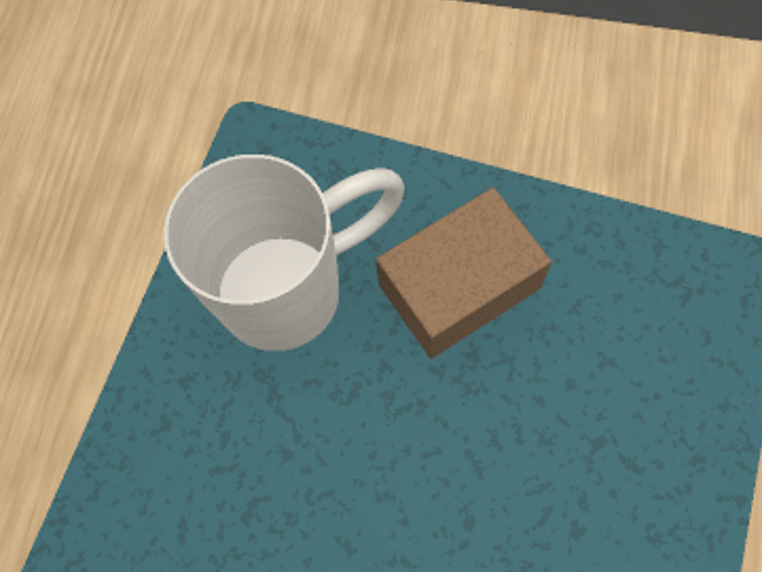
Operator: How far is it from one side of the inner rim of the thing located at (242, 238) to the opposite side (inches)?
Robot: 3 inches
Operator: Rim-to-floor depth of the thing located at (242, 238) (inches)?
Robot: 3 inches
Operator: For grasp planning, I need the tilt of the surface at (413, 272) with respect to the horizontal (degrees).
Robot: 0°
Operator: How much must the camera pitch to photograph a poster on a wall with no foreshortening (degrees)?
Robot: 68°
